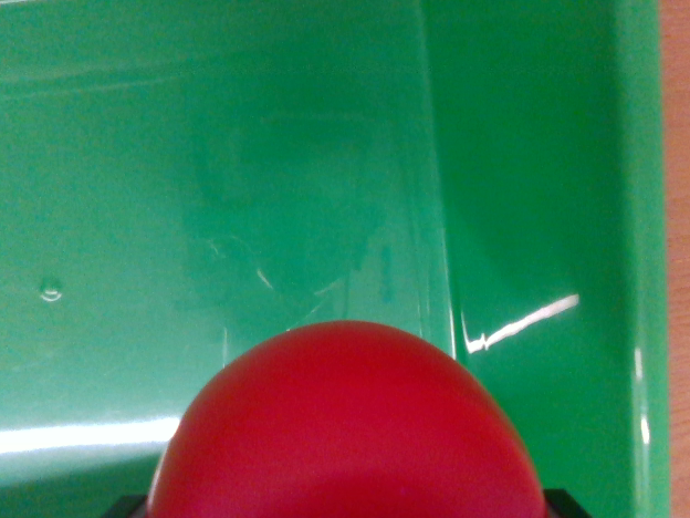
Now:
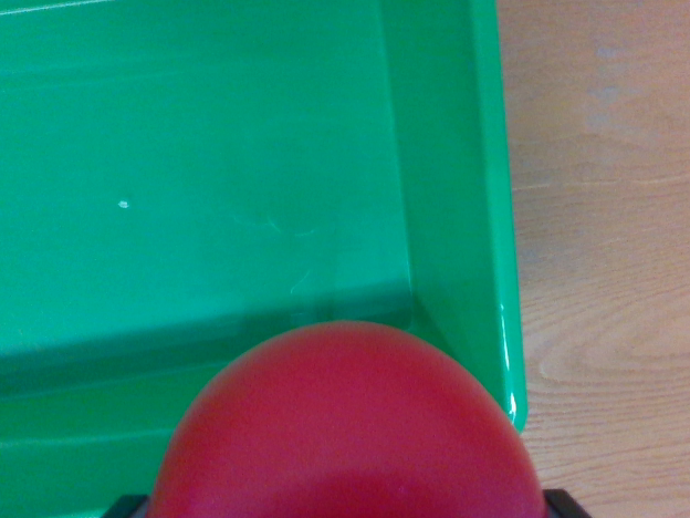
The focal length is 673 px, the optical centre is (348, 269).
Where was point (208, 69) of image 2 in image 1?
[173, 102]
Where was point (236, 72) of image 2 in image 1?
[213, 106]
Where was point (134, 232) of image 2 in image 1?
[65, 336]
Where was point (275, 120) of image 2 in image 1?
[271, 174]
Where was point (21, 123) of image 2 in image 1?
out of view
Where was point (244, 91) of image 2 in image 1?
[226, 133]
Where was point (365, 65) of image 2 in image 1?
[402, 97]
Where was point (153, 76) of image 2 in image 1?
[90, 113]
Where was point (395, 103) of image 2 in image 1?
[444, 151]
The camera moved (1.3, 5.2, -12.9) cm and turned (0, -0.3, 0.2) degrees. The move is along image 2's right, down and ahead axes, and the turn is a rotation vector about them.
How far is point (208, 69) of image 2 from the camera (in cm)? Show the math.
Same point in image 1: (173, 102)
Lens distortion: small
With the camera's turn undone = (173, 102) rotated by (0, 0.3, -0.2) degrees = (176, 103)
Parallax in y = 103 - 69 = 34 px
Pixels from centre = 103 - 269 = -166 px
Depth = (focal length × move down - pixels from centre × move ahead) / parallax = (673 × 5.2 - (-166) × (-12.9)) / 34 = (3499.6 - 2141.4) / 34 = 1358.2 / 34 = 39.9 cm
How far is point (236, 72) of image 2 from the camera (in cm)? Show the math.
Same point in image 1: (213, 106)
Lens distortion: small
With the camera's turn undone = (213, 106) rotated by (0, 0.3, -0.2) degrees = (216, 107)
Parallax in y = 107 - 72 = 35 px
Pixels from centre = 107 - 269 = -162 px
Depth = (focal length × move down - pixels from centre × move ahead) / parallax = (673 × 5.2 - (-162) × (-12.9)) / 35 = (3499.6 - 2089.8) / 35 = 1409.8 / 35 = 40.3 cm
